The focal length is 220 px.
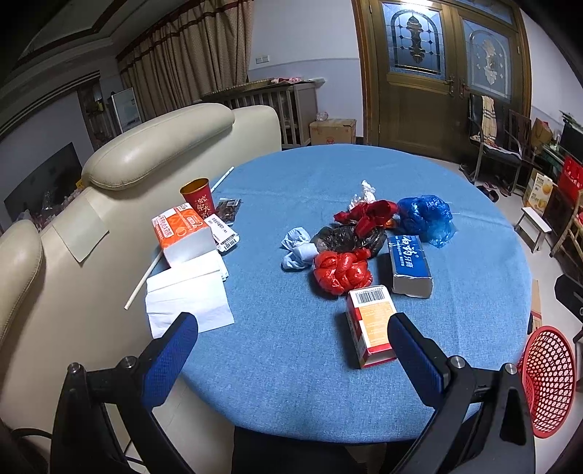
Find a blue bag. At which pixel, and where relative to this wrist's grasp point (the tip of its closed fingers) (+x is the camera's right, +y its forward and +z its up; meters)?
[425,215], offset (0.226, 0.193, 0.093)

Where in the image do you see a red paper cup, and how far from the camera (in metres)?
(199,197), 0.439 metres

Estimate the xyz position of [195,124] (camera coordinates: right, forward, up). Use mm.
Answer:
(-271, 520, 358)

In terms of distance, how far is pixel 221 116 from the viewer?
609 mm

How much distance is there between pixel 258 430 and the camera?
179 millimetres

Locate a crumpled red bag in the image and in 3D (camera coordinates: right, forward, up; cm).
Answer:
(341, 272), at (6.5, 27.9, -2.8)

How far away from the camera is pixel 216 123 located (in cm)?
59.5

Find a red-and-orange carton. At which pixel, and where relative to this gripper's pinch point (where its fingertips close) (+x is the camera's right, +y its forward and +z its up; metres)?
[370,325], offset (0.082, 0.080, -0.042)

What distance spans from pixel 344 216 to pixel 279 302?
18.7 cm

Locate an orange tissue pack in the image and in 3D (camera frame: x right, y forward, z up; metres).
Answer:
[180, 233], at (-0.175, 0.327, 0.026)

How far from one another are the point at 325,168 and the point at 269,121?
0.48m

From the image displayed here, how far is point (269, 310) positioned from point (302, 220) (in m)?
0.20

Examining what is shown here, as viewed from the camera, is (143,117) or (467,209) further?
(143,117)

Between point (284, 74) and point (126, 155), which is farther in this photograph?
point (284, 74)

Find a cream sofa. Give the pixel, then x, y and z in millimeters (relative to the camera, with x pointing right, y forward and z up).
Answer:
(109,204), at (-409, 376, 103)

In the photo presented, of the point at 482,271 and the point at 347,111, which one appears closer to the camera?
the point at 482,271

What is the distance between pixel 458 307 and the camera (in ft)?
0.81

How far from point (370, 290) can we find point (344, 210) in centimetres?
24.0

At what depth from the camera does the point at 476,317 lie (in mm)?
227

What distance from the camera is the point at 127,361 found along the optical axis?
61 mm

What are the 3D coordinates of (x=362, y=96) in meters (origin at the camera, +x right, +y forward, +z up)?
(0.806, 1.981, 1.722)

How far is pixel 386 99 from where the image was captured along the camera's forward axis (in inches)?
75.74

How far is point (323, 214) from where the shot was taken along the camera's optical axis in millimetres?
440
